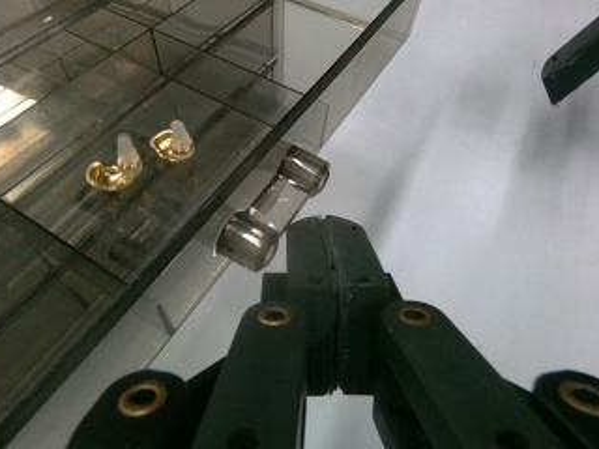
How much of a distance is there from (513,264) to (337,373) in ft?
0.482

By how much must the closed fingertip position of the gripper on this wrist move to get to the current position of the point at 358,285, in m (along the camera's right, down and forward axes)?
(0.006, 0.004, -0.038)

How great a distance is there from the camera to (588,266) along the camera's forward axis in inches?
7.70

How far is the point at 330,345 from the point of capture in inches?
3.06

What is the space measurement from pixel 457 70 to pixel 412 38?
0.043m

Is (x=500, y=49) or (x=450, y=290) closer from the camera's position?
(x=450, y=290)

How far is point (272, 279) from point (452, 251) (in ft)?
0.438

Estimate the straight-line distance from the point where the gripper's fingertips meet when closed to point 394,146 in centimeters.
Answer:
13.6

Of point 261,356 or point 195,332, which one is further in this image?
point 195,332

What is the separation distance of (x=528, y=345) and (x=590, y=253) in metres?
0.064

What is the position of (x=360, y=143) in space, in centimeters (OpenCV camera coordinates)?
(3.4, -4.6, 23.1)

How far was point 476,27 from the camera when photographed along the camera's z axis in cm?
31.0

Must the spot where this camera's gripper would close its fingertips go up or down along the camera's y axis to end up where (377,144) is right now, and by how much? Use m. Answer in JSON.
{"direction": "up", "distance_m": 0.052}

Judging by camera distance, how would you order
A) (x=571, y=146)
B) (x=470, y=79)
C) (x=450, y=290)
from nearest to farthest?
(x=450, y=290)
(x=571, y=146)
(x=470, y=79)

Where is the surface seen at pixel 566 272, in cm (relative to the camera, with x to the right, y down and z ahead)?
(12.4, 2.2, 19.3)

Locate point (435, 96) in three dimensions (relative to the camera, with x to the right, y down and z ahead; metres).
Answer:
(0.085, -0.081, 0.259)

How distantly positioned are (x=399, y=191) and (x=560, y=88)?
0.313ft

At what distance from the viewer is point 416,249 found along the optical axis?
193 millimetres

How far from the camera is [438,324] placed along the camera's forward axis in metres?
0.069

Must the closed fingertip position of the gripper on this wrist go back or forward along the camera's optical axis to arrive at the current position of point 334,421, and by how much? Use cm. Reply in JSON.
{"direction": "forward", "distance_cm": 3.5}

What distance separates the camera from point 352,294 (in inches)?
2.98

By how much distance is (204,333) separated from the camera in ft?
0.533

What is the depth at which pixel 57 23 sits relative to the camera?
0.225 m

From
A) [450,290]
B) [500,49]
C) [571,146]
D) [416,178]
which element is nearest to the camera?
[450,290]

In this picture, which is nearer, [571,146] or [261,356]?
[261,356]

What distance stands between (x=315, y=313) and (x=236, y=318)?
9.7cm

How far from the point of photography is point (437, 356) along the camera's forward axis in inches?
2.40
